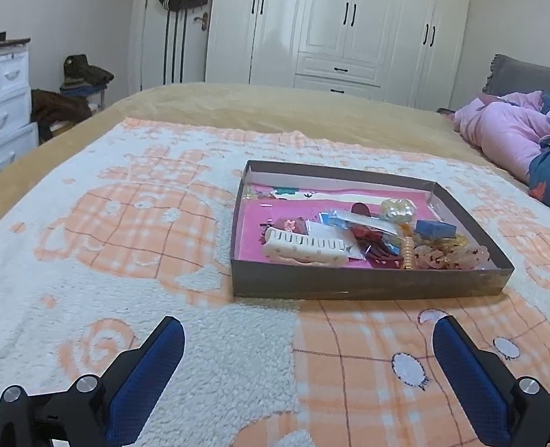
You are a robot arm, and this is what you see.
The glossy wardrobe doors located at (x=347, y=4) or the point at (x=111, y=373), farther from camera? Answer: the glossy wardrobe doors located at (x=347, y=4)
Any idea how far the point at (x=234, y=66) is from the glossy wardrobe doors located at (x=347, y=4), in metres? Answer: 1.149 metres
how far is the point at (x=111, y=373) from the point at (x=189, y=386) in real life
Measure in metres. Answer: 0.121 metres
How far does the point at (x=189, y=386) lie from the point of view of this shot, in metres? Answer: 0.174 metres
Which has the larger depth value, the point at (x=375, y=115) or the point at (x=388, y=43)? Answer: the point at (x=388, y=43)
